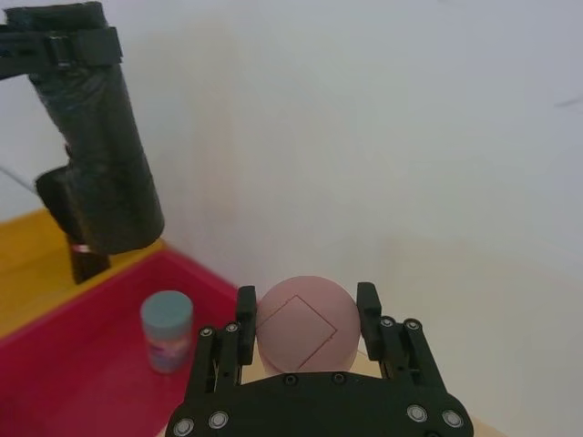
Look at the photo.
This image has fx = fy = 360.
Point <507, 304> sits 26.5cm from the camera.
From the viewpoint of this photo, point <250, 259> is 39.6cm away.
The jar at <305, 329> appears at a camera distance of 15.8cm.
